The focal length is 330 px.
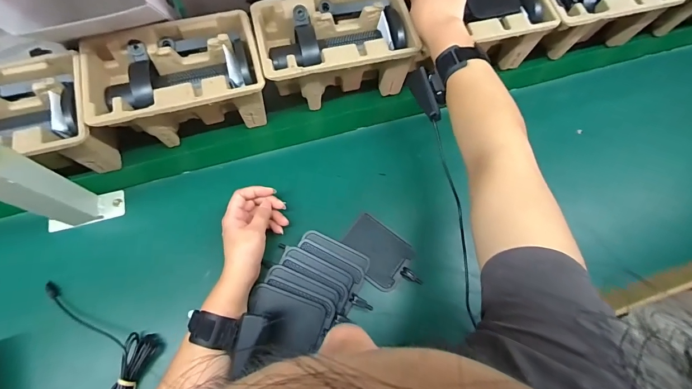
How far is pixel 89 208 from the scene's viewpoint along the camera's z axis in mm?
458

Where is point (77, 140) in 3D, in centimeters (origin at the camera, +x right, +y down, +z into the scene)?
(-32.9, -6.7, 41.0)

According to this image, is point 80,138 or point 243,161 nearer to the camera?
point 80,138

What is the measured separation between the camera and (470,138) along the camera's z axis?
381 mm

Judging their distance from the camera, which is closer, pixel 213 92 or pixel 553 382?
pixel 553 382

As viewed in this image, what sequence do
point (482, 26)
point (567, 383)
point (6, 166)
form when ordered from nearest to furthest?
point (567, 383)
point (6, 166)
point (482, 26)

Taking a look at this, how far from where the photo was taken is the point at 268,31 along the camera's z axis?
1.710 ft

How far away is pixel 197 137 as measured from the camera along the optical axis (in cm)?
54.1

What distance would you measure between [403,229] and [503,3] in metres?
0.382

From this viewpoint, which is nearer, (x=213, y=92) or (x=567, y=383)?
(x=567, y=383)

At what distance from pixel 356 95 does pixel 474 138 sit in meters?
0.264

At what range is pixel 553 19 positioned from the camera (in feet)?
1.659

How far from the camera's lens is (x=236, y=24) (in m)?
0.492

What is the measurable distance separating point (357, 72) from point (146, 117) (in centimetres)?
31.2

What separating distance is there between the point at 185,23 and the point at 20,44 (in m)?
0.214

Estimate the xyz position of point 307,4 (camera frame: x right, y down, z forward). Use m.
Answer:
(-0.059, -0.287, 0.504)

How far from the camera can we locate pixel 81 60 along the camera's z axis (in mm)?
446

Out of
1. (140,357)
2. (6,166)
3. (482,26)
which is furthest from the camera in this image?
(482,26)

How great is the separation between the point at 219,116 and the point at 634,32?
0.737 m

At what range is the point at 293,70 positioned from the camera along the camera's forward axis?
1.483 feet

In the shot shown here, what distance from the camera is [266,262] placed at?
0.457 m

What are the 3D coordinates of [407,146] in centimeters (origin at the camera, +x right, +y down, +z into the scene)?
(9.4, -7.3, 51.4)

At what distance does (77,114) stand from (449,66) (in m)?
0.464
